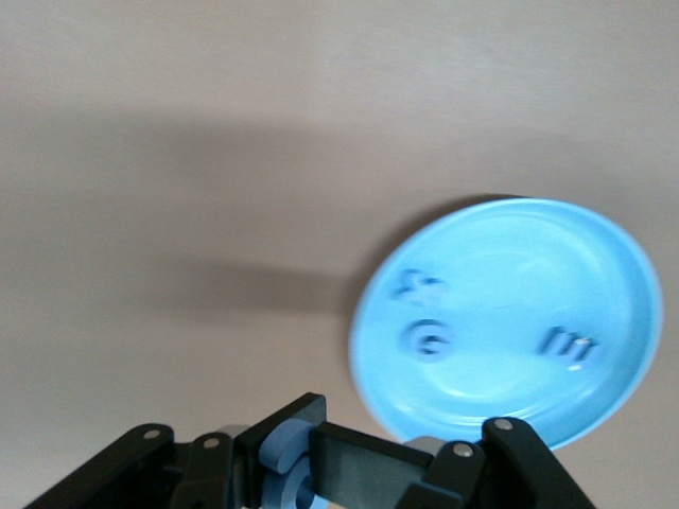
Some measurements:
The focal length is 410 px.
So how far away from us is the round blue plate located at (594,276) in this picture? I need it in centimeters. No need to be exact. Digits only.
27
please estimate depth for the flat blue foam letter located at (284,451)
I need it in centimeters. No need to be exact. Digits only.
12
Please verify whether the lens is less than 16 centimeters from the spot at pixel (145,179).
No.
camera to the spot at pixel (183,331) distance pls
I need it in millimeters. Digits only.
286
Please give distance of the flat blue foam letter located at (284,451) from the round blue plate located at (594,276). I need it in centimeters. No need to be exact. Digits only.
24
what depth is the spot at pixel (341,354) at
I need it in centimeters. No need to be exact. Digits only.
29
